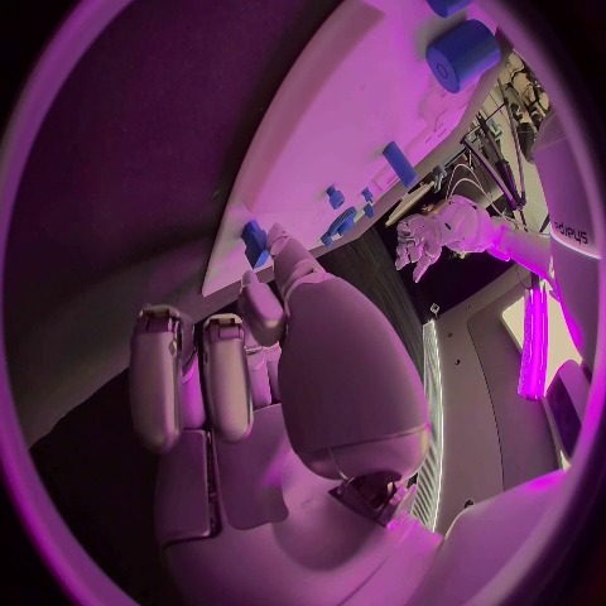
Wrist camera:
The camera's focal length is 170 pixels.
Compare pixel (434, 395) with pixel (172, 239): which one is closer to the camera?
pixel (172, 239)
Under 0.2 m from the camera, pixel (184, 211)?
yep
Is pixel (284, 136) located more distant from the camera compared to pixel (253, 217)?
nope
